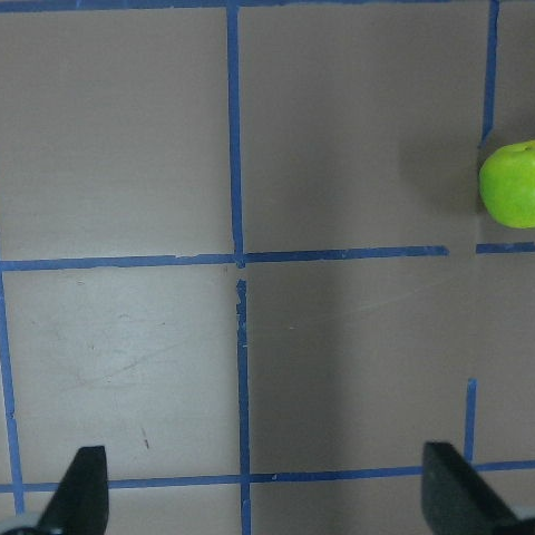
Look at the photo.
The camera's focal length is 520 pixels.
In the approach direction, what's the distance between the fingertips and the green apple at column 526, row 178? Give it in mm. 295 mm
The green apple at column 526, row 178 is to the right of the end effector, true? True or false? True
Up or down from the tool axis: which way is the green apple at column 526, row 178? Up
